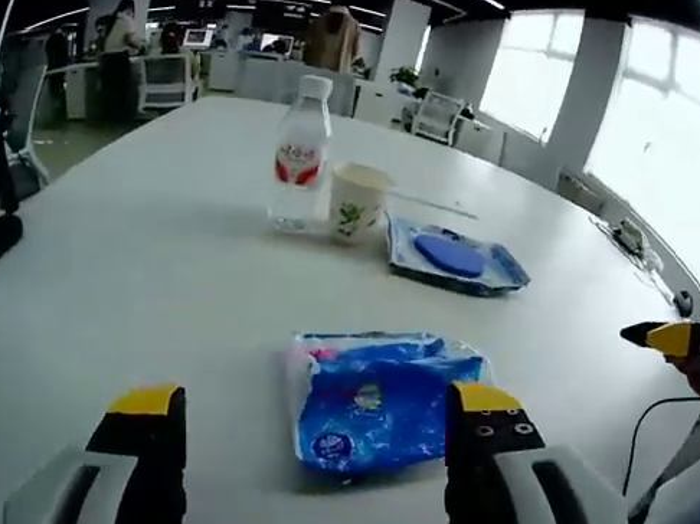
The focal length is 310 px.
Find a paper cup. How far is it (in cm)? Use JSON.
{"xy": [359, 186], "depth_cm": 30.5}
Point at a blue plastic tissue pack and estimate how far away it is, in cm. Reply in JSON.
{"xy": [366, 392], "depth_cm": 17.5}
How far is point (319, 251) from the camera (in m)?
0.338
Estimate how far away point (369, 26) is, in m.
4.597
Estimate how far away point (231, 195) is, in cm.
39.8
